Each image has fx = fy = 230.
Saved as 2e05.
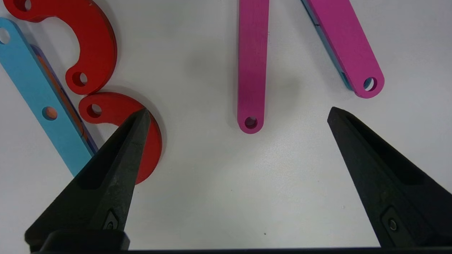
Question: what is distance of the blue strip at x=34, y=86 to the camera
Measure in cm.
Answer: 14.4 centimeters

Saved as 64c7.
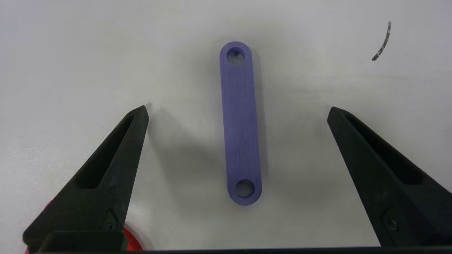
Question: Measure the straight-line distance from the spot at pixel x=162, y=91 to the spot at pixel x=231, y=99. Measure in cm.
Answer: 4.1 centimeters

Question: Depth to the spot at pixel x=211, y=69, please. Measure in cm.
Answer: 13.4 centimeters

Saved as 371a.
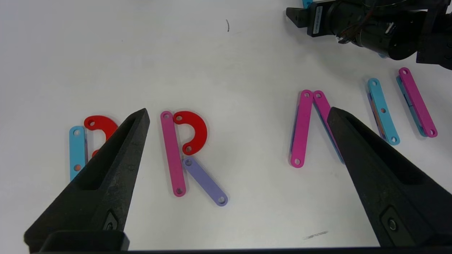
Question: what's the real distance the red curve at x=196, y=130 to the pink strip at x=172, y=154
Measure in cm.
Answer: 5.1 centimeters

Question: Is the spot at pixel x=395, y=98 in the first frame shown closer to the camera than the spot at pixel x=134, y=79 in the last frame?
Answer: yes

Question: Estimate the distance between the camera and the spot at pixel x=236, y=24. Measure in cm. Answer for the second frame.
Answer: 13.7 centimeters

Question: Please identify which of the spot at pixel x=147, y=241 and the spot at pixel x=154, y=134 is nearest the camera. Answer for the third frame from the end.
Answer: the spot at pixel x=154, y=134

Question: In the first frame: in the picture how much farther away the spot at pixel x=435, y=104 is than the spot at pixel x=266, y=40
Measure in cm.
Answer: 2.4 centimeters

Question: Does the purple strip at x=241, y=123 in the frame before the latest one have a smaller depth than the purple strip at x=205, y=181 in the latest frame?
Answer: yes

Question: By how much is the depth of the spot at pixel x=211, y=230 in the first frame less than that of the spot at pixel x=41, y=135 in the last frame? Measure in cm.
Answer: 14.0 centimeters

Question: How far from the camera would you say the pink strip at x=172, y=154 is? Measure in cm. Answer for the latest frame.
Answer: 33.9 centimeters

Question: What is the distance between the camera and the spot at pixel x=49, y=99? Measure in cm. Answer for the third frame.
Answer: 35.5 centimeters

